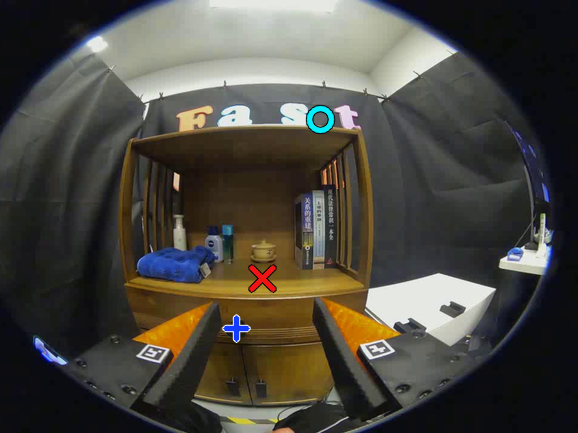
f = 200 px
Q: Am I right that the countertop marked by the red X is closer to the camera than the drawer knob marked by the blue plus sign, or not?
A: no
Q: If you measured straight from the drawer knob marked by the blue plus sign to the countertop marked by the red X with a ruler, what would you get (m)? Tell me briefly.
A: Approximately 0.176 m.
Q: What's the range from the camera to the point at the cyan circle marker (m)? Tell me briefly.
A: 1.123 m from the camera.
